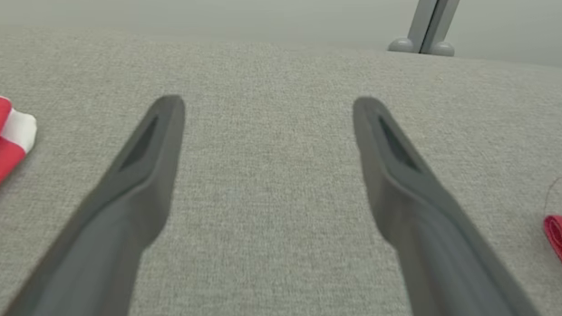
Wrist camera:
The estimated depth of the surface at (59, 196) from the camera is twenty-three centimetres.
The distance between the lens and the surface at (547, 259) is twenty-three centimetres.
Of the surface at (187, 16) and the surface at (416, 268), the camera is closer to the surface at (416, 268).
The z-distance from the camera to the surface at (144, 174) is eight centimetres.
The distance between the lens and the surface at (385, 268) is twenty-two centimetres.
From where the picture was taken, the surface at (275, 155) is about twenty-seven centimetres away.
